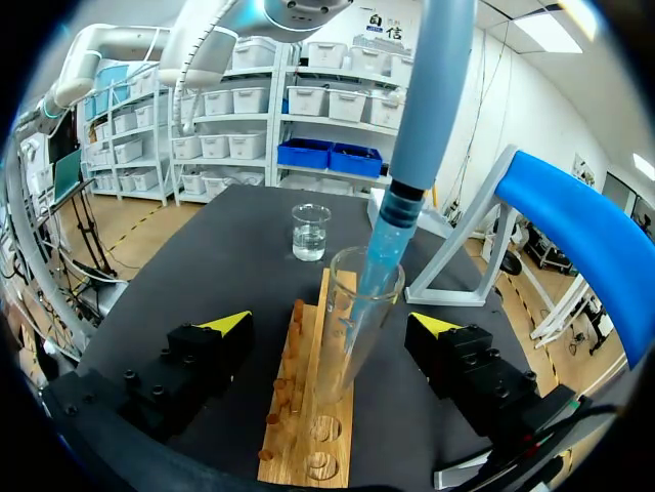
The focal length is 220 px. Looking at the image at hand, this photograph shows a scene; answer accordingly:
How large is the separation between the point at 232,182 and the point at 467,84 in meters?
2.675

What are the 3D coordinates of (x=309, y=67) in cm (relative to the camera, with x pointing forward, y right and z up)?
(124.0, -16.9, 129.7)

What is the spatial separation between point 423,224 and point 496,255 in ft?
0.739

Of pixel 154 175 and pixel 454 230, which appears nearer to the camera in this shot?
pixel 454 230

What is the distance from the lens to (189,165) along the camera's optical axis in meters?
2.031

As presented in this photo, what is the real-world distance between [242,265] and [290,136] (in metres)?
2.022

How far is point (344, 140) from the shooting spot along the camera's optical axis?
207.3 centimetres

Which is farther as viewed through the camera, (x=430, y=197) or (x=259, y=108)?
(x=430, y=197)

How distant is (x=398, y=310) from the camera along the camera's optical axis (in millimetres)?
305

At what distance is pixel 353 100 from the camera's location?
52.23 inches

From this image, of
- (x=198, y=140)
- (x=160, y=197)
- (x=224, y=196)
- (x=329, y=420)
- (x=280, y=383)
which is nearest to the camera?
(x=329, y=420)

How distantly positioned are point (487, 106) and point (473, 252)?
1.717 m

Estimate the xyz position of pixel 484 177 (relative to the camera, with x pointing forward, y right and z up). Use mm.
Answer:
(2089, 1870, 757)

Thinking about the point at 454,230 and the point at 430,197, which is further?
the point at 430,197

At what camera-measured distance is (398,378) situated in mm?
210

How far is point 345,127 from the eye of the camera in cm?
199.0

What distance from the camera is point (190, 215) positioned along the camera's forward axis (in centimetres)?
184.6

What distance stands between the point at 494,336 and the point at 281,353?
0.336m

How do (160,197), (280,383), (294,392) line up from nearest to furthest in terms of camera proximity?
(280,383), (294,392), (160,197)

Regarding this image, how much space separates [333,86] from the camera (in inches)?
66.51

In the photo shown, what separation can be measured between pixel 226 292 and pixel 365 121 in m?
1.687

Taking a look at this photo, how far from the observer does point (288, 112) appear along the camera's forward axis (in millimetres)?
1536

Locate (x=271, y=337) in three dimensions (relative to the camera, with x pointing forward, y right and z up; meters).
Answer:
(0.243, -0.075, -0.122)
